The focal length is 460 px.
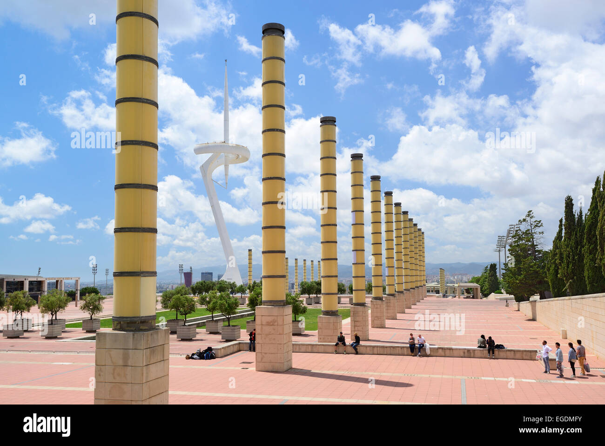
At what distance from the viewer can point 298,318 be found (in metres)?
43.9

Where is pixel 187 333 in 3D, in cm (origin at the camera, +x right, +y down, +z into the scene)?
(-774, 744, 3095)

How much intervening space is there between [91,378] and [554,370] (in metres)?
19.2

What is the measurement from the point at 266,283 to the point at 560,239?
3231 centimetres

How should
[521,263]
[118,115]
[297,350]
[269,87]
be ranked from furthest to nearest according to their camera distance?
[521,263] > [297,350] > [269,87] > [118,115]

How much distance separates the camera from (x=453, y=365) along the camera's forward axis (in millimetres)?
20828

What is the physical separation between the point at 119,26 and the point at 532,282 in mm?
47034

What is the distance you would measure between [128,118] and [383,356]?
17124mm

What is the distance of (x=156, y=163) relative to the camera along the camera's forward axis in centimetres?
1274

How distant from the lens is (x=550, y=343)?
90.8ft

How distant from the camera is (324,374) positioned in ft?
62.0

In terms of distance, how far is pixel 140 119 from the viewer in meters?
12.3

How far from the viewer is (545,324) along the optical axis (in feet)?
123

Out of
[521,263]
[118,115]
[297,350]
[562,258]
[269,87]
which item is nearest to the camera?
[118,115]

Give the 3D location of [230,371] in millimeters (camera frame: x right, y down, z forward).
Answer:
(-3077, 6313, 19594)

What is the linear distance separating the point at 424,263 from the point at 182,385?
215 feet

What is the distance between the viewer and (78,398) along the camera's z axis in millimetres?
15312

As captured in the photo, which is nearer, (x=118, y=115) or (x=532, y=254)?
(x=118, y=115)

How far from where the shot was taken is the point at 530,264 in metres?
48.4

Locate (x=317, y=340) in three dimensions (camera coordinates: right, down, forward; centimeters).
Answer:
(93, 749, 2933)

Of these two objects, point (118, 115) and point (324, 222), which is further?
point (324, 222)

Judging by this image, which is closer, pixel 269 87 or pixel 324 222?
pixel 269 87
